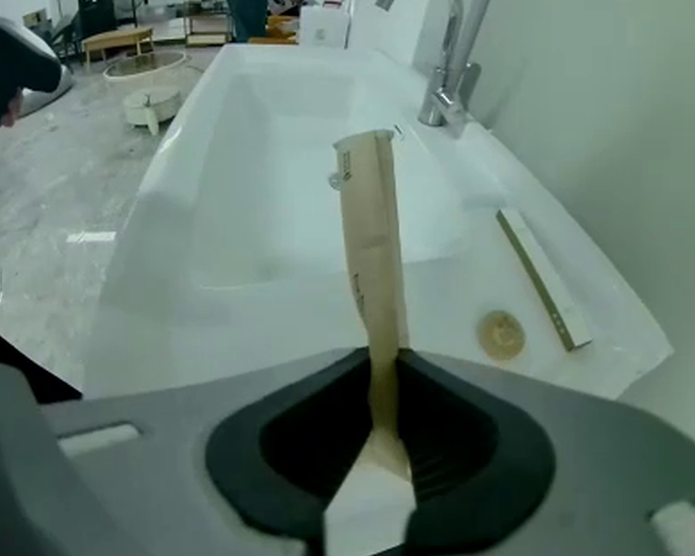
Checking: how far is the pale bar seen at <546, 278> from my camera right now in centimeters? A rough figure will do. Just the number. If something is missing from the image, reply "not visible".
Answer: 26
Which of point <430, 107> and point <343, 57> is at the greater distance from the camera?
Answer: point <343, 57>
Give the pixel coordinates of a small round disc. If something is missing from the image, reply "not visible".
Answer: <501, 334>
